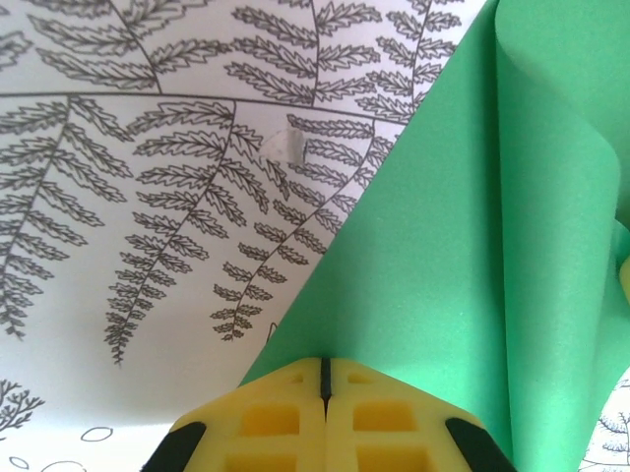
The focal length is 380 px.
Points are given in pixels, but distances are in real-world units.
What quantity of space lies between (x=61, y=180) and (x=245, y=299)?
0.039m

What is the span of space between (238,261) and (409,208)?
0.119ft

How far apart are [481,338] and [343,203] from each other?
5.2 cm

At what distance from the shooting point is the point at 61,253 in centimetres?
6.6

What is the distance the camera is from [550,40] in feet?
0.234

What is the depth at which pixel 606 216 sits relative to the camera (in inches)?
2.97

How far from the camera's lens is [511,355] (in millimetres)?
94

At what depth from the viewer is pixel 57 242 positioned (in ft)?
0.214

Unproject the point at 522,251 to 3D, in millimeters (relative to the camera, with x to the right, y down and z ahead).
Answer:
(43, 3, 81)

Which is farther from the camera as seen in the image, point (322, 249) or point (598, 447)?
point (598, 447)

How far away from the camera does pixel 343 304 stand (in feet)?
0.281

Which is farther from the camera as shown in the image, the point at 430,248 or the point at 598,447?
the point at 598,447

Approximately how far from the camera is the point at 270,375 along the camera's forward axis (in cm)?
8.1

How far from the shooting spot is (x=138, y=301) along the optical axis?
7.4cm

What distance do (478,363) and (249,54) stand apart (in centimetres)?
9.0

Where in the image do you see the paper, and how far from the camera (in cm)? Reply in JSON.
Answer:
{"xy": [443, 247], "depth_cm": 8.4}

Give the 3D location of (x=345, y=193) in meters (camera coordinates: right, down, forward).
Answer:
(0.005, -0.009, 0.075)
